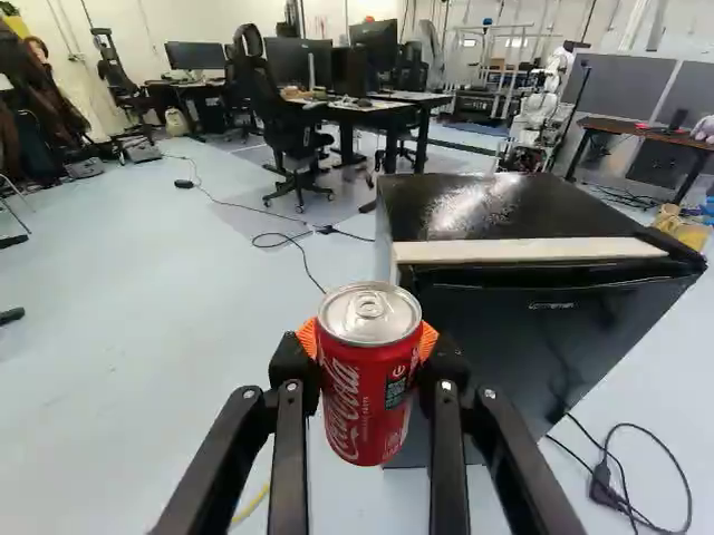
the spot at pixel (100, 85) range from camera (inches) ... 157
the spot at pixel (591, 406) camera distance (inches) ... 41
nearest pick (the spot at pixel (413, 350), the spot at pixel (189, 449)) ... spot at pixel (413, 350)
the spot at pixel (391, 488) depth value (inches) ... 32
